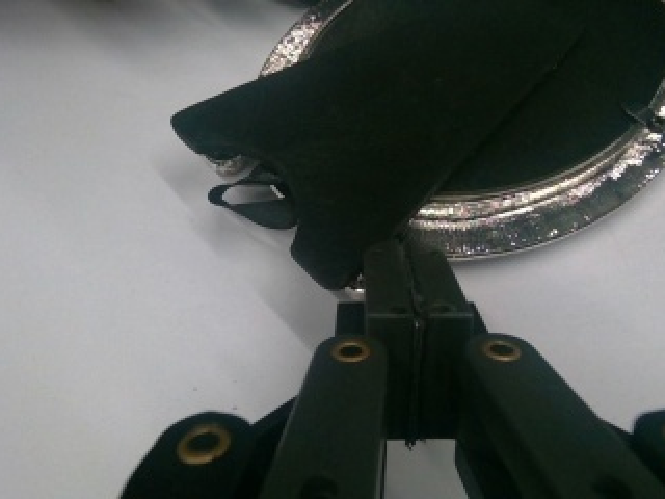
Query: Can you tell how far the black pouch near (410, 115) is from the camera, in inches? Format: JSON
Result: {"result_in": 4.7}
Query: Need depth of the surface at (173, 186) from the camera. (Unit: inches) Format: JSON
Result: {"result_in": 5.3}
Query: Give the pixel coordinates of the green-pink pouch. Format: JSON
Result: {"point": null}
